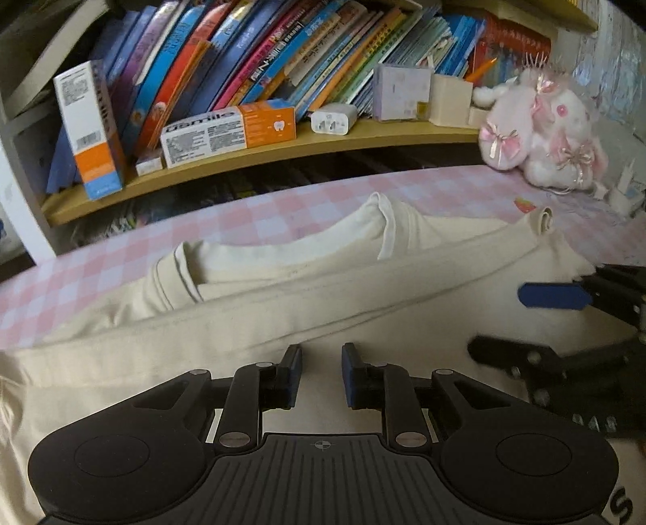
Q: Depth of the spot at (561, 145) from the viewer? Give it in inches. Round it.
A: Around 11 inches
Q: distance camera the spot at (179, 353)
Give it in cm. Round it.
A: Around 15 centimeters
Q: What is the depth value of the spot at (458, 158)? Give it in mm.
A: Around 378 millimeters
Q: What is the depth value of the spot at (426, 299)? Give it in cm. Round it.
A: Around 18 centimeters
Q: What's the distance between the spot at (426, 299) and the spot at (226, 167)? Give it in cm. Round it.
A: Around 24 centimeters
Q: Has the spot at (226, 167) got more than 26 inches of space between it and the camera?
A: No
